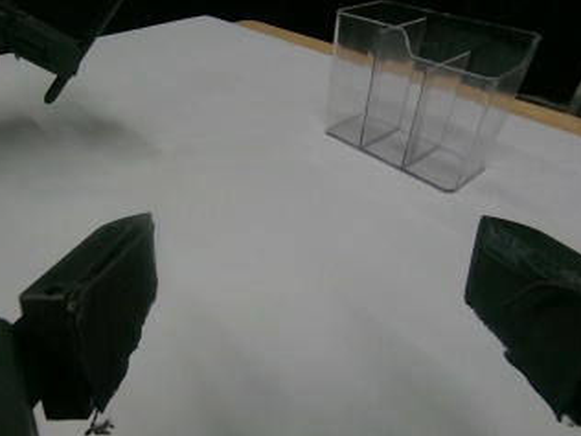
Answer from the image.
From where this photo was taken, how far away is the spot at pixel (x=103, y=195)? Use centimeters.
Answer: Somewhere near 27.9 centimeters.
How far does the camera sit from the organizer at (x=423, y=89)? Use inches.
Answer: The depth is 10.8 inches.
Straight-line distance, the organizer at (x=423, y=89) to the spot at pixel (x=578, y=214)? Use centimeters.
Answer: I'd say 13.9 centimeters.
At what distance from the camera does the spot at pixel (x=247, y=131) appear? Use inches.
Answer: Roughly 14.1 inches from the viewpoint.
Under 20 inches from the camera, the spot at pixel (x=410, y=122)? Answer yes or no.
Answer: Yes
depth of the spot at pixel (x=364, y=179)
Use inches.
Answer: Close to 12.1 inches.
